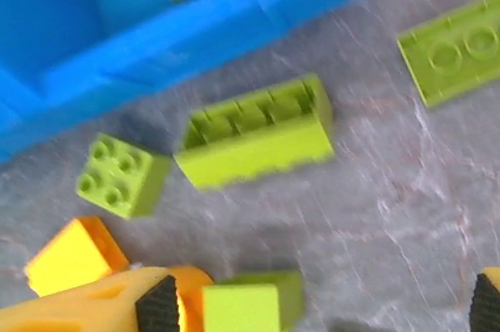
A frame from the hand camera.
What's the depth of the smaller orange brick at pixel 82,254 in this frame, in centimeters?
22.8
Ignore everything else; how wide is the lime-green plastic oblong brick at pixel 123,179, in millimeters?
36
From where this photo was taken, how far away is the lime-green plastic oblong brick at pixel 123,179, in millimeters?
224
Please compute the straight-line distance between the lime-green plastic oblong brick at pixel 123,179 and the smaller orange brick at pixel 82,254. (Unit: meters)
0.042
